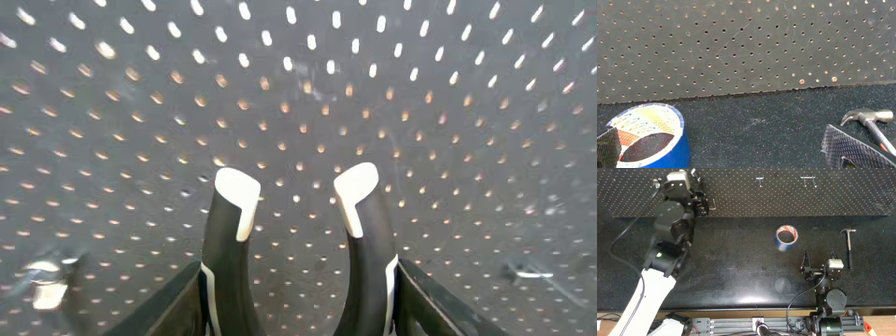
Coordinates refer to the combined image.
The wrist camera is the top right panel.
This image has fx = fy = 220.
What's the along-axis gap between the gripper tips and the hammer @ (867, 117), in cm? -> 13.9 centimeters
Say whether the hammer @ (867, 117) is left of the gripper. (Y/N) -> N
